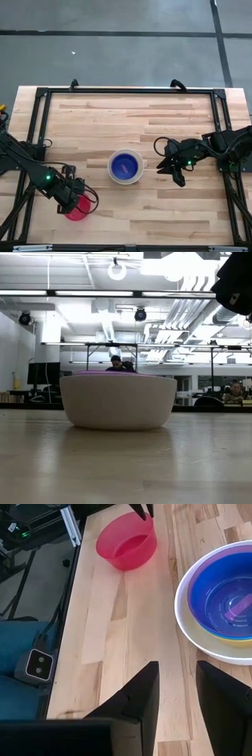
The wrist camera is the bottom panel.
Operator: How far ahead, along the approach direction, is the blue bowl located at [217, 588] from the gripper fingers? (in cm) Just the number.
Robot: 20.1
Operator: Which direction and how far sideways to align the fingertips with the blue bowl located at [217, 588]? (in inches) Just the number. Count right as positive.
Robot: +2.6
